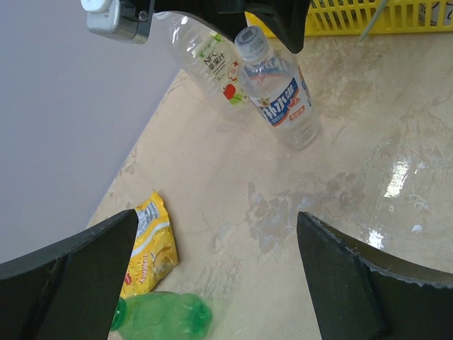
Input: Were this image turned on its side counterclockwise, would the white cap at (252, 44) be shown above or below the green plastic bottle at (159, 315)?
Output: Above
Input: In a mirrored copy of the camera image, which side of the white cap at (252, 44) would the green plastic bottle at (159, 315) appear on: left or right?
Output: Right
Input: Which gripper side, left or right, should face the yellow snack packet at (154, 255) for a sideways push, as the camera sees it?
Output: Left
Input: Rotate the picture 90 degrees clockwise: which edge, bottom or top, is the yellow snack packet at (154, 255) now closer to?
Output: Top
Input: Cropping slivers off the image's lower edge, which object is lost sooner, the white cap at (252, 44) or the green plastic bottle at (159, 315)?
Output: The green plastic bottle
